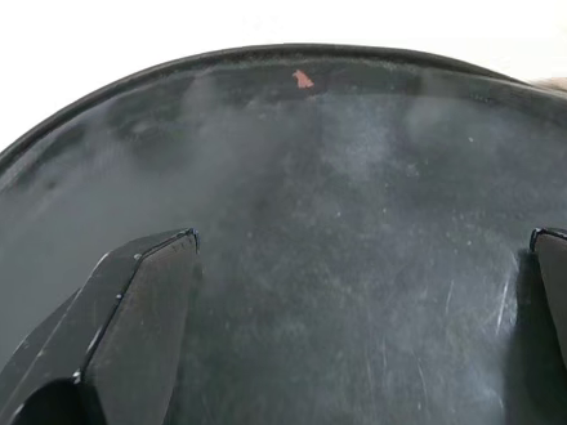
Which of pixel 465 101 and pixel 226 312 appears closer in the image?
pixel 226 312

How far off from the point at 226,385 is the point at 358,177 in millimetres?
56

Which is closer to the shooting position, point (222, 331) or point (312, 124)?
point (222, 331)

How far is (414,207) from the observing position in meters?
0.116

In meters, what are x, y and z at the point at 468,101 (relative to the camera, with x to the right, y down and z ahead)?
(0.048, -0.029, 0.129)

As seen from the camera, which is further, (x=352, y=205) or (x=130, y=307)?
(x=352, y=205)

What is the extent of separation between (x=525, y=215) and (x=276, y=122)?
0.214ft

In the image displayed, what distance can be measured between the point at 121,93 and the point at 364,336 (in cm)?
9.5

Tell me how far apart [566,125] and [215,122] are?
8.9cm

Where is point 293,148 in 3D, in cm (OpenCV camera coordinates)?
(0.3, -1.6, 12.9)

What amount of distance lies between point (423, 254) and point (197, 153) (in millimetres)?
62

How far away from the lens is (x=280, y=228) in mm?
117

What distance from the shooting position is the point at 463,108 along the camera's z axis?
0.421 feet

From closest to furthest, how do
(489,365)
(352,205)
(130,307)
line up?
(130,307), (489,365), (352,205)

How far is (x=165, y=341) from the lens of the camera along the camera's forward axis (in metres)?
0.087

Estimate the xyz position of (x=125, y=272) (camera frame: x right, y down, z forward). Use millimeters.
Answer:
(-23, 9, 76)

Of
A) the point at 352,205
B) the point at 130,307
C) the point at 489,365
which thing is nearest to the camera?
the point at 130,307

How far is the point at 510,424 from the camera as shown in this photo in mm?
85

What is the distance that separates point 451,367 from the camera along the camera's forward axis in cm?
9.3

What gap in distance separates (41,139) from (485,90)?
11.3cm

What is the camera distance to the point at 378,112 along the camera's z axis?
0.132 meters

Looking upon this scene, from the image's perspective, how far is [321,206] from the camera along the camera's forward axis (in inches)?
4.67

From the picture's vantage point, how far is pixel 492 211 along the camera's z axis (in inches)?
4.44
